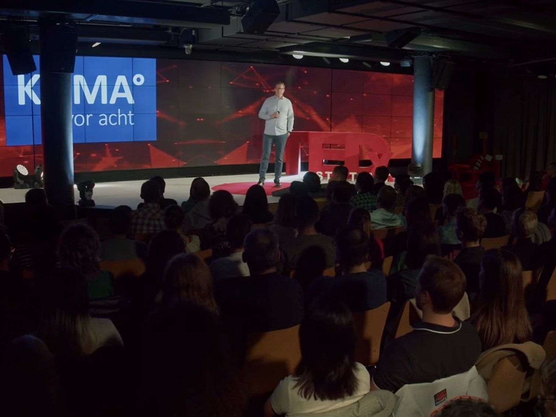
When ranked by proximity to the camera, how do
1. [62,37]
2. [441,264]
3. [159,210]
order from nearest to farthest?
[441,264] → [159,210] → [62,37]

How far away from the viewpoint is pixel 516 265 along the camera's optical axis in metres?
2.77

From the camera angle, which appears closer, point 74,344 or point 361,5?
point 74,344

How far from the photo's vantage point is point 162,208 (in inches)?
231

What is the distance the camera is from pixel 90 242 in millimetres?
3078

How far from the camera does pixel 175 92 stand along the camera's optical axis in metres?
12.2

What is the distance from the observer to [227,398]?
1.66 m

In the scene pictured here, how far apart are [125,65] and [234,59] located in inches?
91.4

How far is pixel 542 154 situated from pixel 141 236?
13.7 metres

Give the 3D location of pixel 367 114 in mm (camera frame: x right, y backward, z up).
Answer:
(2115, -14999, 2242)

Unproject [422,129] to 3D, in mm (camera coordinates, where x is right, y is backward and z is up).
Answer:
(2902, -12728, 1587)

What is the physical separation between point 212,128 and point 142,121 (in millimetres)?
1587

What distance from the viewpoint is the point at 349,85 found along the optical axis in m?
14.6

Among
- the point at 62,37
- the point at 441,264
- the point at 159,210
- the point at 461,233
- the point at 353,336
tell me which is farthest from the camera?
the point at 62,37

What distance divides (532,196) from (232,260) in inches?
194

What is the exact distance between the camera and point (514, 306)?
2.77m

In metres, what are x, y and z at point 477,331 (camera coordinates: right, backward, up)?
(0.78, -2.50, -0.49)

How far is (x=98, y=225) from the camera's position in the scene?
19.6 feet

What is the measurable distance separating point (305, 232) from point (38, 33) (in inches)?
244

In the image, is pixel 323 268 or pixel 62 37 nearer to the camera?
pixel 323 268

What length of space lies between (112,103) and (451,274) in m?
10.2

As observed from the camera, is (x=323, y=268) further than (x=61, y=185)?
No

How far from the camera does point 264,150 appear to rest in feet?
33.2
